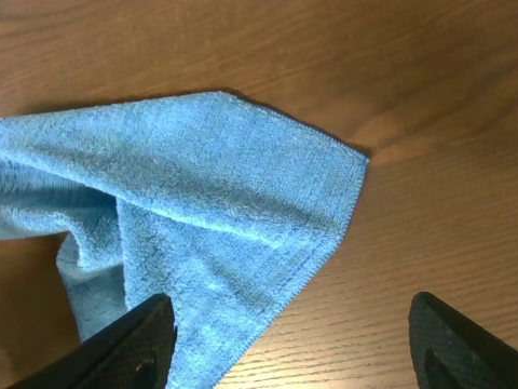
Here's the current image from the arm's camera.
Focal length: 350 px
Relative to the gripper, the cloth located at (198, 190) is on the left.
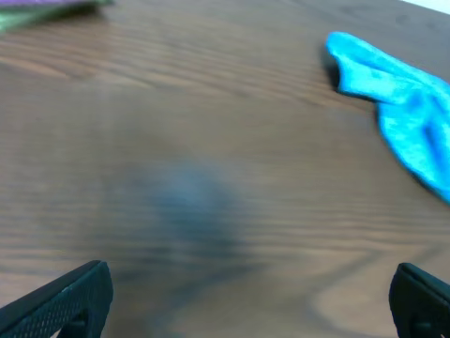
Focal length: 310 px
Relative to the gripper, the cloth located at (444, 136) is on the right.
